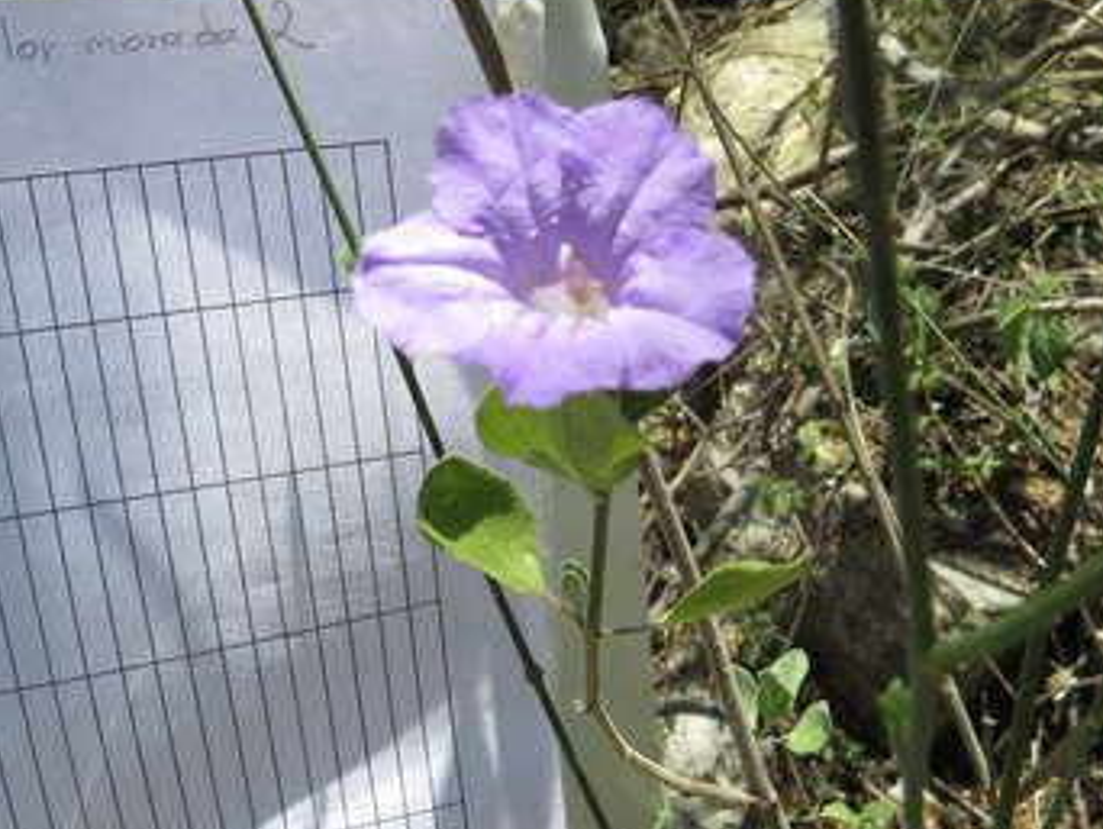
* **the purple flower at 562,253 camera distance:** 10 inches.
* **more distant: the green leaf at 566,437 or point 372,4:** Point 372,4.
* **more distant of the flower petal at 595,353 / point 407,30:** Point 407,30.
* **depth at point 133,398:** 14 inches.
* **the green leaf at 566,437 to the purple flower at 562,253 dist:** 1 inch.
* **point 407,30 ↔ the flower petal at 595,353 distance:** 5 inches.
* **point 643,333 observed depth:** 9 inches.
